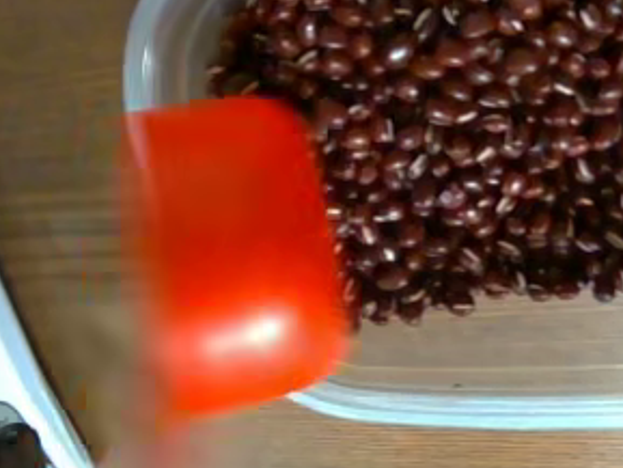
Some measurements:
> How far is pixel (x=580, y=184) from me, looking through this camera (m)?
0.17 metres
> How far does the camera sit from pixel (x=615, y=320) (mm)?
218 millimetres
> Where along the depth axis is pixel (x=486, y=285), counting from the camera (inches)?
7 inches
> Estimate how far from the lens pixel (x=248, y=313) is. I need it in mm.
123 millimetres
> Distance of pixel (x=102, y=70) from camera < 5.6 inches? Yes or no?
no
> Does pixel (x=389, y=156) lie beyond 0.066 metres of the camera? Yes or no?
yes
